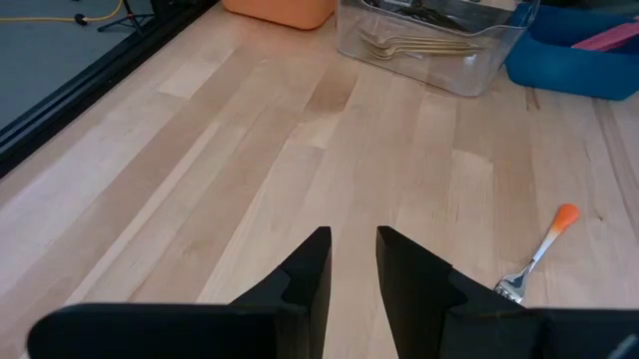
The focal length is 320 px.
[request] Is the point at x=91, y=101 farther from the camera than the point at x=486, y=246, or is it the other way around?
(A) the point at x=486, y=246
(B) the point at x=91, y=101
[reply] (B)
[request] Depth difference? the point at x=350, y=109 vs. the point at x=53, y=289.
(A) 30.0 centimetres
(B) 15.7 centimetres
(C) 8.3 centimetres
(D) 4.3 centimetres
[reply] (B)
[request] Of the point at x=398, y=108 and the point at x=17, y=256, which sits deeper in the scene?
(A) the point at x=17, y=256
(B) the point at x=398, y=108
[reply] (B)
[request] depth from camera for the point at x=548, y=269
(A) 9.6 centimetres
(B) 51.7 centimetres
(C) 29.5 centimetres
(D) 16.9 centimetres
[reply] (C)
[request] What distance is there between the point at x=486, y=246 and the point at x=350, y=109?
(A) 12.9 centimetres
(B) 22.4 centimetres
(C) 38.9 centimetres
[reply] (B)
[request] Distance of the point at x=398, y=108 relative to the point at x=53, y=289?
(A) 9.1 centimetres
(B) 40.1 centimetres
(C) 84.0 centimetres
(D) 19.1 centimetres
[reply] (B)
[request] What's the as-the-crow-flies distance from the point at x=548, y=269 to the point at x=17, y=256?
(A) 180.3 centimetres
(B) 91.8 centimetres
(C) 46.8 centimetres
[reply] (C)
